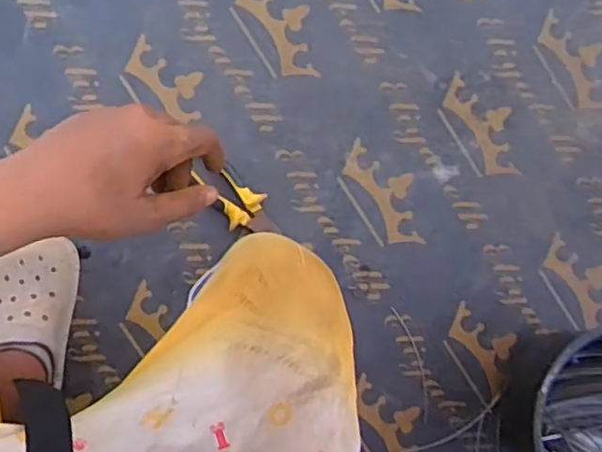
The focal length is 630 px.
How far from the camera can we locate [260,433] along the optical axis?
49.7 cm

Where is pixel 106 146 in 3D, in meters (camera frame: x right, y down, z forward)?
(-0.113, -0.046, 0.363)

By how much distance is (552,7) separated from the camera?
951 millimetres

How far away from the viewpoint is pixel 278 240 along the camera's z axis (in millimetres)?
568

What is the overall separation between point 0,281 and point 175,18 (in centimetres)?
41.4

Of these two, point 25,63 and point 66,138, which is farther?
point 25,63

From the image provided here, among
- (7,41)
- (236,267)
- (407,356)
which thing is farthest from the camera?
(407,356)

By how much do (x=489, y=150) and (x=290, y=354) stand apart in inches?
21.89

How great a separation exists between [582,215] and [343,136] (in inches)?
15.70

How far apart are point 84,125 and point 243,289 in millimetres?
222

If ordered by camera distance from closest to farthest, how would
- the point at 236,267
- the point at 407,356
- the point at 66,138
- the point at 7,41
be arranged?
the point at 66,138
the point at 236,267
the point at 7,41
the point at 407,356

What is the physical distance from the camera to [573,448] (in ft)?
2.597

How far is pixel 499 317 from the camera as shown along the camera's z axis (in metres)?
0.940

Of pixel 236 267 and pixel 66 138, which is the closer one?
pixel 66 138

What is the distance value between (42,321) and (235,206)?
28.1 centimetres

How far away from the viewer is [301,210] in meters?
0.874

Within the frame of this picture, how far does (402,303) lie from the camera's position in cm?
90.3

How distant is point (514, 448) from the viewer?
92.1 cm

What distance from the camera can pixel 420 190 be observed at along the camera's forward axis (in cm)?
91.4

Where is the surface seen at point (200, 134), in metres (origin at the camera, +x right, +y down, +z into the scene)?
(-0.065, -0.058, 0.400)

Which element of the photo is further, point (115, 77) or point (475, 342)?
point (475, 342)

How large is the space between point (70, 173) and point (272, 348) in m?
0.236

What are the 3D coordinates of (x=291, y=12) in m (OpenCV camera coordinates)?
(-0.015, -0.293, 0.885)
